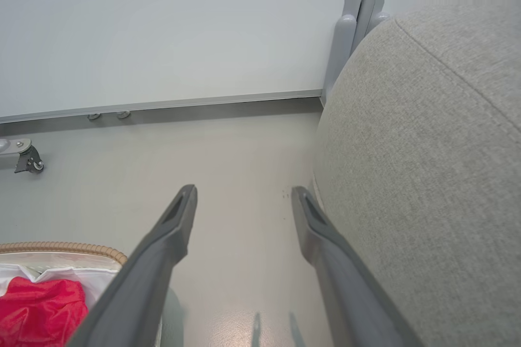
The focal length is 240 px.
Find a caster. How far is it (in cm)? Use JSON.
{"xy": [30, 164], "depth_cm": 54.7}
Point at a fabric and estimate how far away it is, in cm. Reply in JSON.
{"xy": [429, 177], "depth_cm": 14.3}
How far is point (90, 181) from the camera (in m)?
0.547
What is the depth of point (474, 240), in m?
0.114
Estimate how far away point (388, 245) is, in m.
0.169
